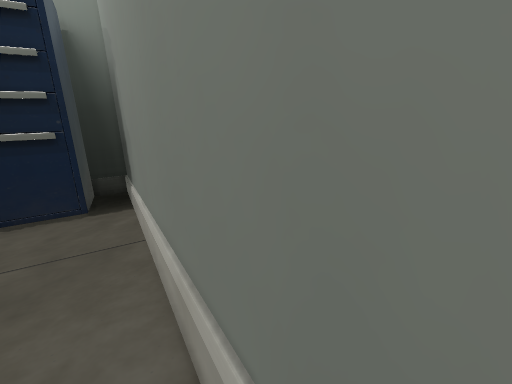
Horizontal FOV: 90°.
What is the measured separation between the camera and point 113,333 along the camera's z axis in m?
0.370

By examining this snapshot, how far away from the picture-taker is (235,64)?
12.4cm

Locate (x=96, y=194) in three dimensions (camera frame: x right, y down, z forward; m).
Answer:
(-0.939, 0.015, 1.504)

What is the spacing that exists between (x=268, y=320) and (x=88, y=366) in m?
0.316

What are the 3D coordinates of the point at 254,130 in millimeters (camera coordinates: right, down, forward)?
(-1, -28, 118)

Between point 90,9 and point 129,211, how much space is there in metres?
1.167

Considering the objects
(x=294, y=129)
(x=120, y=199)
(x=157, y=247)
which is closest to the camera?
(x=294, y=129)

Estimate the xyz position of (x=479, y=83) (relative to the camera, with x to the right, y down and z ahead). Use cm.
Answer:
(4.0, -1.9, 4.5)

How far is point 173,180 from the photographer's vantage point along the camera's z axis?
12.06 inches

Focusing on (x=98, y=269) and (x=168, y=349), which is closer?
(x=168, y=349)

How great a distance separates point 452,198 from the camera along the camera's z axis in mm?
52

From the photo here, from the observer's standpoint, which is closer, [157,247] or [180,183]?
[180,183]

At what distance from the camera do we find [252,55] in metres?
0.109

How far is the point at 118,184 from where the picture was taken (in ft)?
5.092

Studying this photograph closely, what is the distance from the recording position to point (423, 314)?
0.061 metres

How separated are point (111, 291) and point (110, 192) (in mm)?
1232

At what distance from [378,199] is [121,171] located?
172.7 cm

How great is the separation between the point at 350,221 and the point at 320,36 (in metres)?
0.055

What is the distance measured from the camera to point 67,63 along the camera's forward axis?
53.74 inches

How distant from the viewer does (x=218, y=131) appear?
0.156m

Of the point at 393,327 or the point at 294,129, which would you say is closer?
the point at 393,327

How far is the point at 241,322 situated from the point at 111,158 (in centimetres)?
162.5

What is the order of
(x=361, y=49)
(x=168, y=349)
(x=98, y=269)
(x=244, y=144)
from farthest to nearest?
1. (x=98, y=269)
2. (x=168, y=349)
3. (x=244, y=144)
4. (x=361, y=49)
